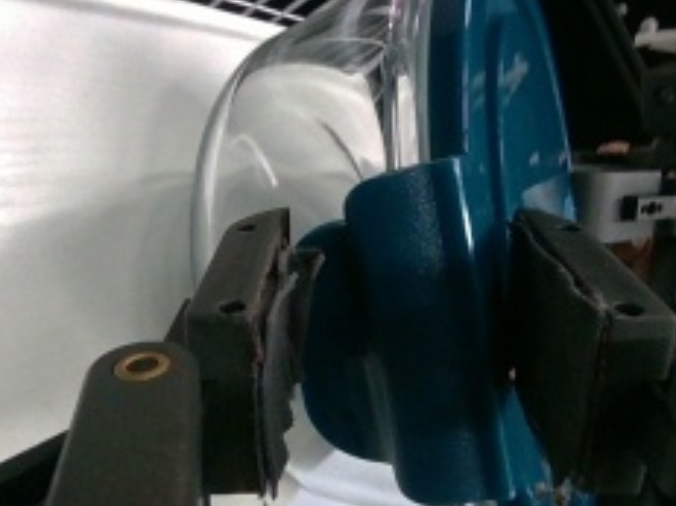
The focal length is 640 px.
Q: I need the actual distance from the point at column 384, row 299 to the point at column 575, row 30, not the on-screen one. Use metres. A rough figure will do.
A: 1.12m
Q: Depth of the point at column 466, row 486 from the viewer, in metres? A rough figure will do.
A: 0.10m
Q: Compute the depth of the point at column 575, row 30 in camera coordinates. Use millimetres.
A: 1072mm
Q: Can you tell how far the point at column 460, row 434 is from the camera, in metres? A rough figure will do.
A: 0.10m
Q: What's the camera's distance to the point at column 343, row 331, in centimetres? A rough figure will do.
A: 11cm
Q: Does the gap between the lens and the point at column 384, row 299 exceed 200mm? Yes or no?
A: no
